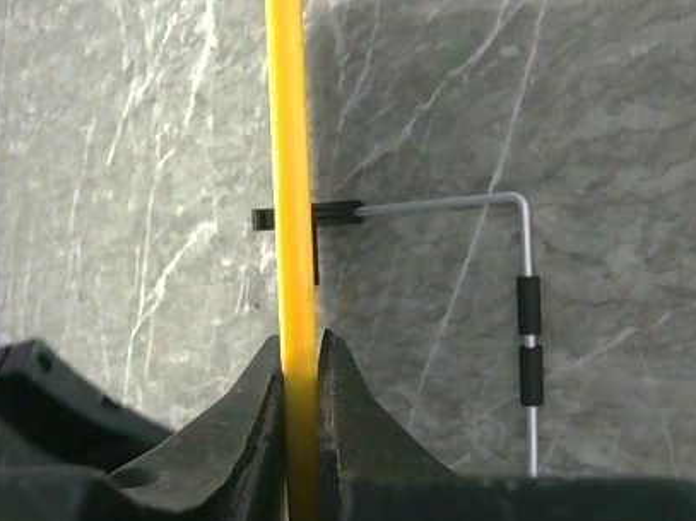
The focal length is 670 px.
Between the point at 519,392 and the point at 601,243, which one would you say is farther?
the point at 519,392

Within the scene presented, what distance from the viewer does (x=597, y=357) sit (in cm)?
28.6

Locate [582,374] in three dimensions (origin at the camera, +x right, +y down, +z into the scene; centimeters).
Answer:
(10.1, 4.9, 29.0)

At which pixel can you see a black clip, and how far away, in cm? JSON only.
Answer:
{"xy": [334, 212], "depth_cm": 38.0}

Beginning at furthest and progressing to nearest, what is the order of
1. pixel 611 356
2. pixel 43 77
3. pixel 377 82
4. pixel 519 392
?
pixel 43 77, pixel 377 82, pixel 519 392, pixel 611 356

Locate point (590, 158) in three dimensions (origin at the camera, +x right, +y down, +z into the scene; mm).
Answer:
(101, -43, 283)

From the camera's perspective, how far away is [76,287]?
63.9 cm

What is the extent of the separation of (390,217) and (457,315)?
0.06 meters

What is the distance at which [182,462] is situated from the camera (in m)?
0.08

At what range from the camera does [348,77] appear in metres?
0.38

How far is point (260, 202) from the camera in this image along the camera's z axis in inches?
17.20

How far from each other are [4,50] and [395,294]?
0.61 meters

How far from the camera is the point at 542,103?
0.30m

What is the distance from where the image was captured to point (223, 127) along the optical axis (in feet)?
1.51

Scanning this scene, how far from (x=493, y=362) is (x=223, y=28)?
0.950 feet

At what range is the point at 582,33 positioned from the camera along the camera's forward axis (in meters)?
0.28

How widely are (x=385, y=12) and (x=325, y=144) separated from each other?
8.0 centimetres

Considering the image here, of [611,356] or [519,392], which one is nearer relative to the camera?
[611,356]
